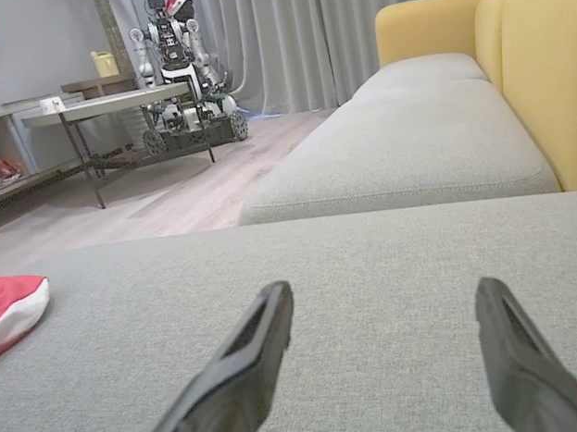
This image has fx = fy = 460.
distance to the surface at (134, 134) minus distance to the surface at (421, 111) (metres) = 2.56
the surface at (269, 70) vs the surface at (481, 406) nearer camera = surface at (481, 406)
the surface at (51, 95) to the surface at (216, 182) dist (metres) = 1.55
measured depth of the surface at (216, 182) (metres) = 2.38
more distant: the surface at (23, 143) or the surface at (51, 95) = surface at (51, 95)
